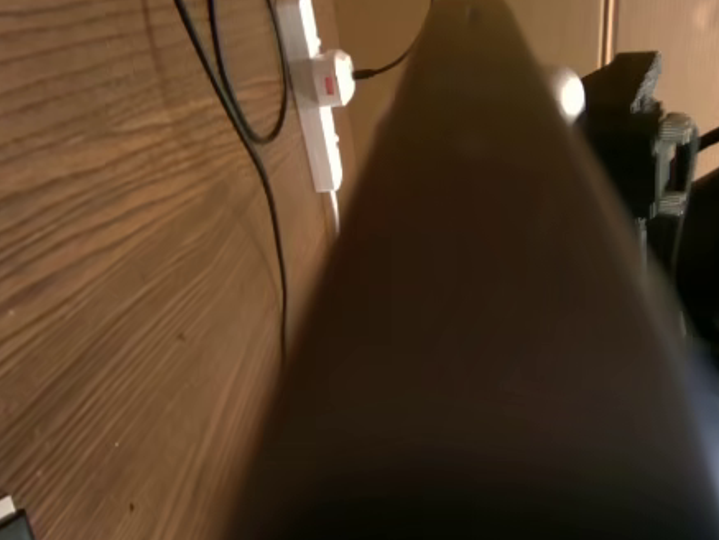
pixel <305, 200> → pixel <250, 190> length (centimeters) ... 15.5
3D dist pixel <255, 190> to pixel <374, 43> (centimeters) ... 58.2
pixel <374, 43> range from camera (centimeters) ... 89.9
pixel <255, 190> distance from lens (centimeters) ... 42.4
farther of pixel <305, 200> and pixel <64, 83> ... pixel <305, 200>
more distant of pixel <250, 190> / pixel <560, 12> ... pixel <560, 12>
